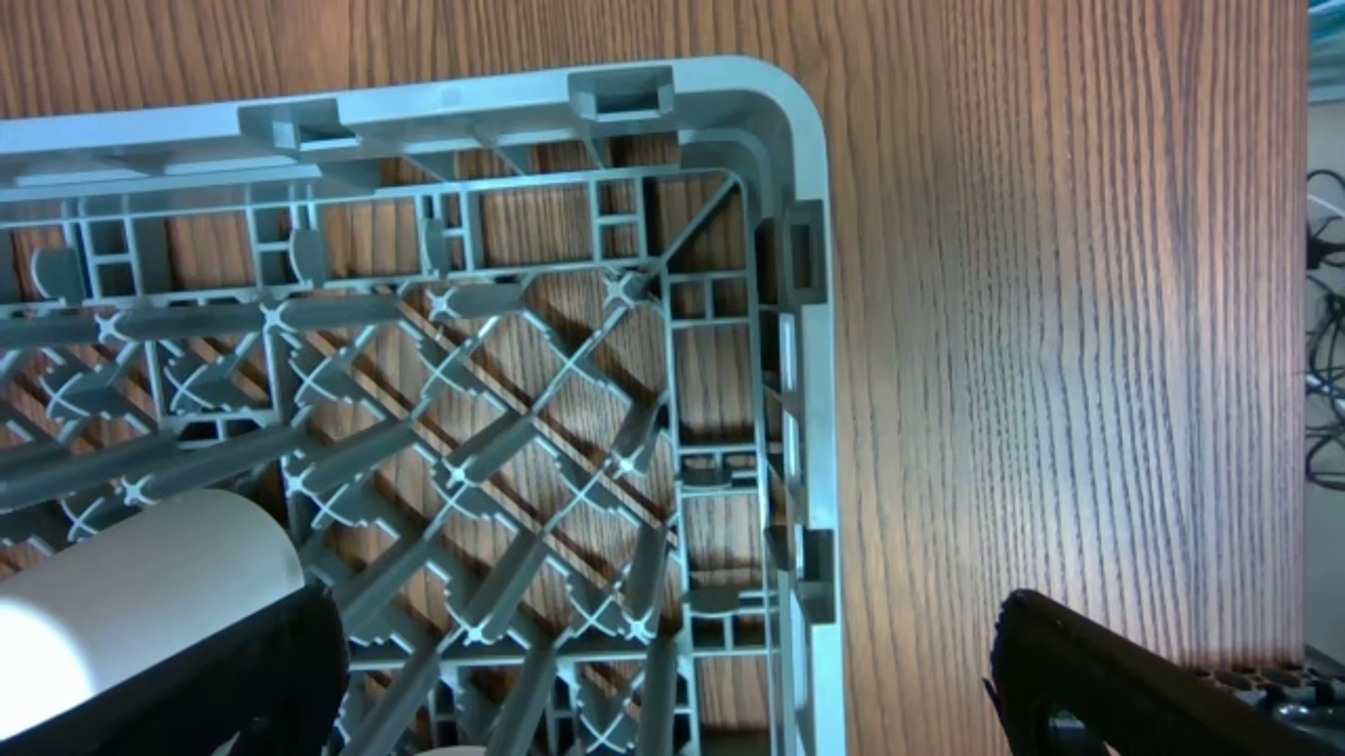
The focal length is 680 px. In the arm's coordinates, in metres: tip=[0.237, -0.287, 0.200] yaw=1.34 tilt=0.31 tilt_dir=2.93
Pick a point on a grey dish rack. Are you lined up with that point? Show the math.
Grey dish rack: at (278, 158)
Spot straight below the gripper: (672, 402)
Offset right in the picture ≈ -0.132 m
Offset up in the picture ≈ 0.091 m
Picture right, in the arm's axes = (cos(yaw), sin(yaw)) = (cos(1.34), sin(1.34)) = (0.229, 0.973)
Picture up, in the arm's axes = (-sin(yaw), cos(yaw)) = (-0.973, 0.229)
Move = offset right · picture right + offset up · picture up = -0.132 · (0.229, 0.973) + 0.091 · (-0.973, 0.229) = (-0.119, -0.108) m
Target = tip + move = (0.237, -0.287) + (-0.119, -0.108) = (0.118, -0.395) m
Distance to move = √((-0.119)² + (-0.108)²) = 0.161 m
Lined up (within 0.02 m)? 0.161 ≥ 0.02, so no
